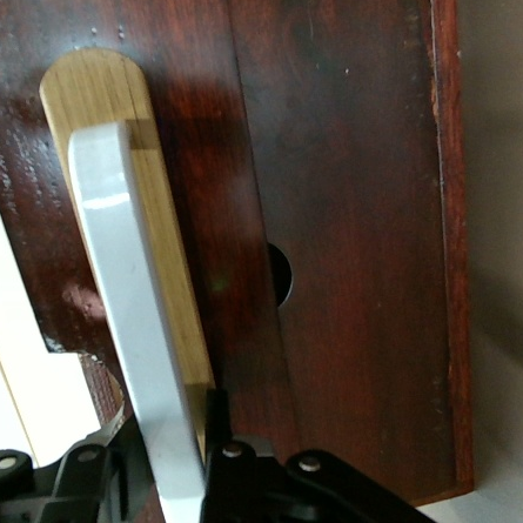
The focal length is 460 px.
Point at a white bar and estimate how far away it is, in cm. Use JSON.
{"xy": [106, 190], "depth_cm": 10.3}
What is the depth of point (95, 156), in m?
0.104
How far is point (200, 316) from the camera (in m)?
0.150
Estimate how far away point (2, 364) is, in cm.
24.1
